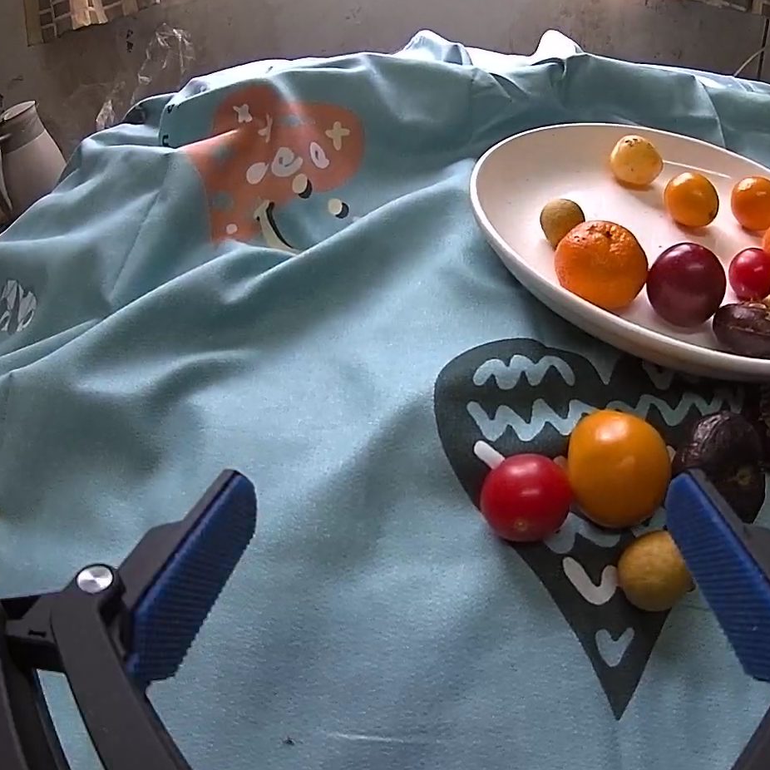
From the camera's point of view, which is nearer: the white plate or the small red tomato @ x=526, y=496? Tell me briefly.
The nearer one is the small red tomato.

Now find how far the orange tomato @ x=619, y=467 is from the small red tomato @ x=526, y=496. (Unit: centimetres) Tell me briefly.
It's about 3.2 cm.

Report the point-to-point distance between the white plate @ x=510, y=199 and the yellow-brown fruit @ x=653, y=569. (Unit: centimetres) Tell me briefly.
approx 22.2 cm

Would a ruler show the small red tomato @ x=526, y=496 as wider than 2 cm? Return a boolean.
True

